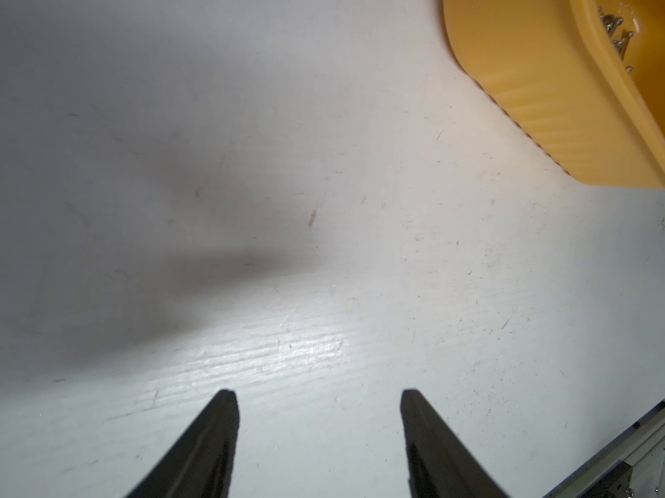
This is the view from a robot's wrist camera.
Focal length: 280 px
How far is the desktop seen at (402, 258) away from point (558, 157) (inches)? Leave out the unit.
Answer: 5.8
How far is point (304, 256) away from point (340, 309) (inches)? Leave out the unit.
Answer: 1.4
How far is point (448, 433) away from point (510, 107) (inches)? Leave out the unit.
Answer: 6.9
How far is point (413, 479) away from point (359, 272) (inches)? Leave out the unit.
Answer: 3.4
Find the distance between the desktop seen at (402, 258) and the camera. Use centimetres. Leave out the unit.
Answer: 16.5
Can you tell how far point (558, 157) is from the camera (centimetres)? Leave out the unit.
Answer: 20.8
